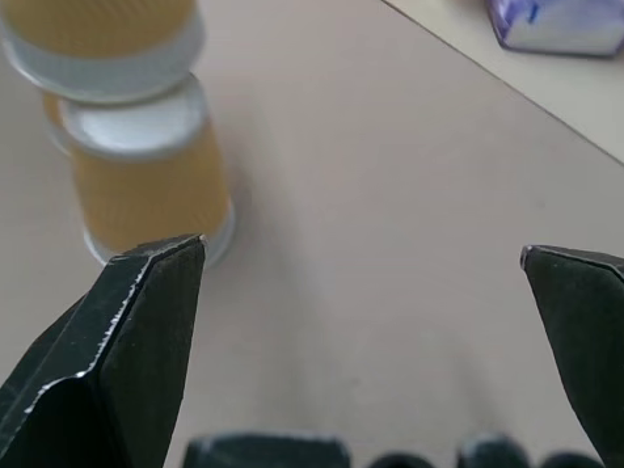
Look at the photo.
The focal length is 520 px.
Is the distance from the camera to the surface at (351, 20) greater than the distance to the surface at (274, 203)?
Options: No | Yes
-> Yes
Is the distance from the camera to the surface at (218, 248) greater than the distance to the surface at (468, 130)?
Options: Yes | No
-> No
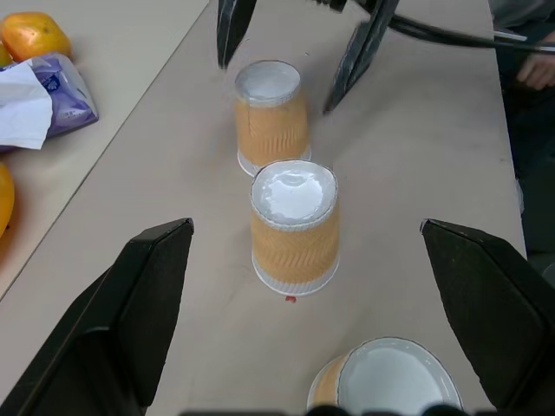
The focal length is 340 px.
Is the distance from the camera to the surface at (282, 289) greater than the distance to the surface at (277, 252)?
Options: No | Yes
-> Yes
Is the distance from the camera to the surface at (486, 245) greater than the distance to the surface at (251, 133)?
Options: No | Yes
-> No
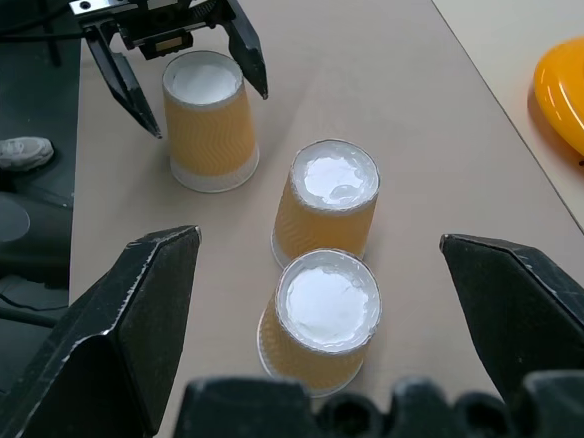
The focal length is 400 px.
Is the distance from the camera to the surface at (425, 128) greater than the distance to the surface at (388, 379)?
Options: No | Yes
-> Yes
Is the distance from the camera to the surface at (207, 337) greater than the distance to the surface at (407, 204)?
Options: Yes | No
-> No
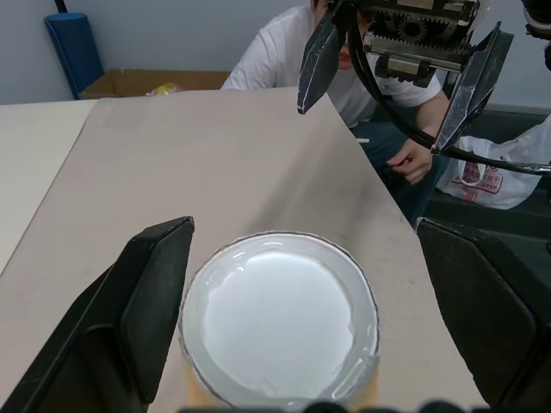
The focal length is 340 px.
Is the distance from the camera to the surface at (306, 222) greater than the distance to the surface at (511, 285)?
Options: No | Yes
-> Yes
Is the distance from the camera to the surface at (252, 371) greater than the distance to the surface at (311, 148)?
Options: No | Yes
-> No
